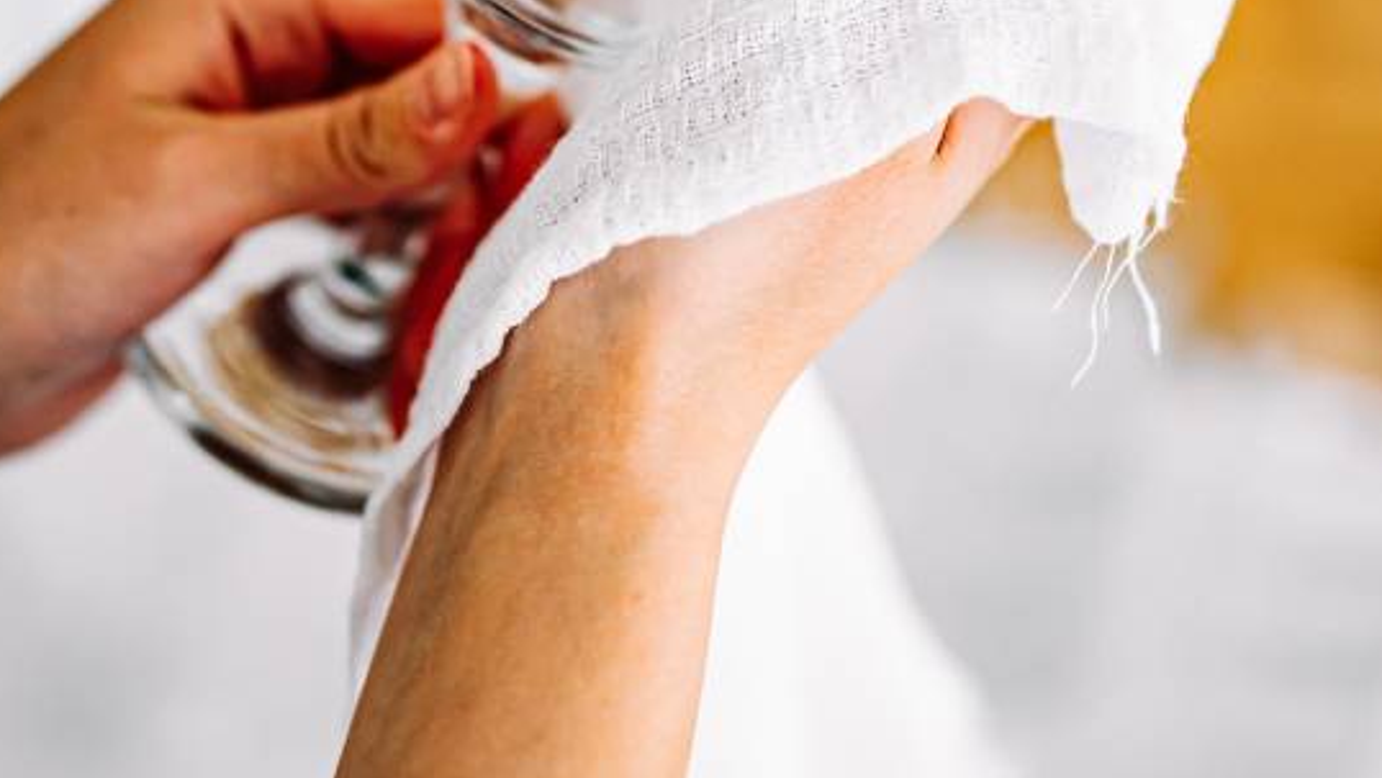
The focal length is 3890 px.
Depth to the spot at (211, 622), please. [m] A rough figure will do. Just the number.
0.87
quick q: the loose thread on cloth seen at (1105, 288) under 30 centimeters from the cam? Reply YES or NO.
NO
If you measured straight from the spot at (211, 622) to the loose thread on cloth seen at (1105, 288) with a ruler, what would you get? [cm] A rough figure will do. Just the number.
35
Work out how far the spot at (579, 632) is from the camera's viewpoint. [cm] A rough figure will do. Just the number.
59
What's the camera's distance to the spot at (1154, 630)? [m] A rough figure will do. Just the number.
0.90
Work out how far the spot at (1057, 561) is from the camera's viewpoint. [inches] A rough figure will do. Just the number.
35
